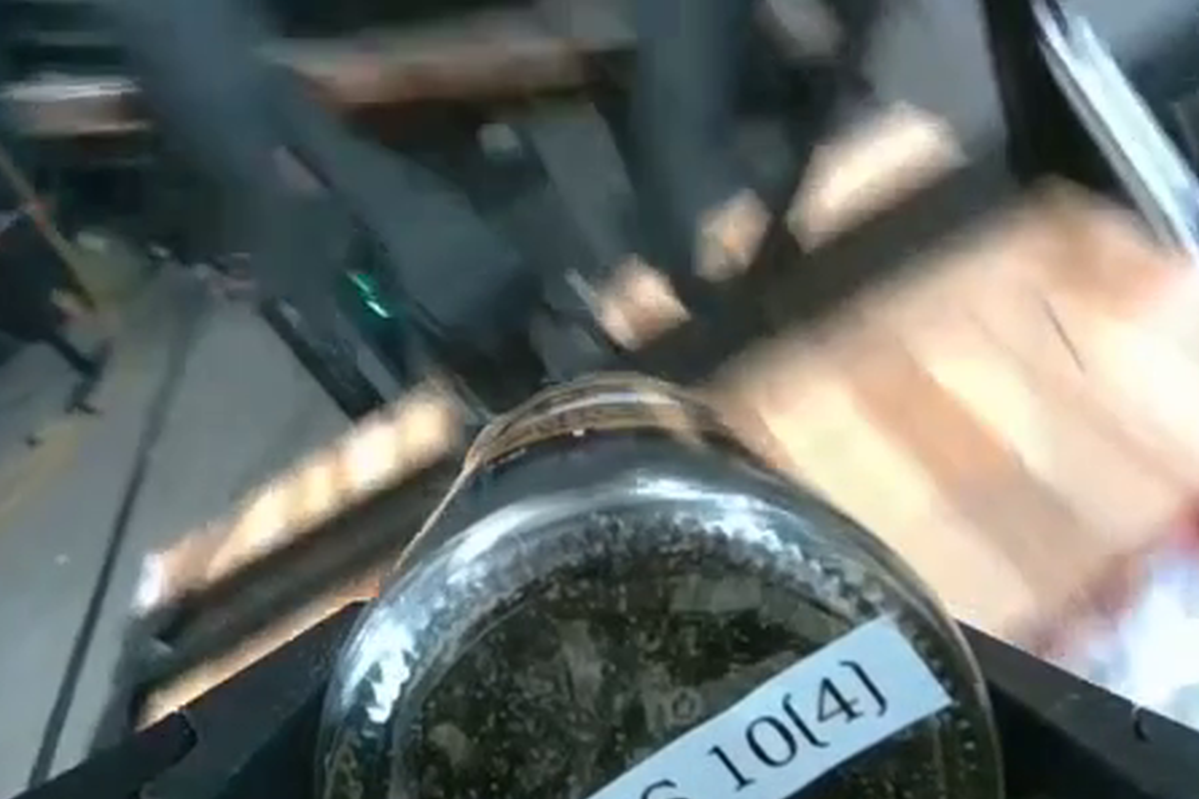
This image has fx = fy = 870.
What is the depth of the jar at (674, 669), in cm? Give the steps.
Actual size ≈ 5.0 cm
Edge pixels: (337, 669), (977, 669)
Apparent size = 977 − 337 = 640 px
Distance from the camera = focal length × actual size / apparent size = 870 × 5.0 / 640 = 6.8 cm
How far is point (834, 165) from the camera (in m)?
0.643
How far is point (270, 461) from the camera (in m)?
2.830
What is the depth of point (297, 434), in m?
2.857
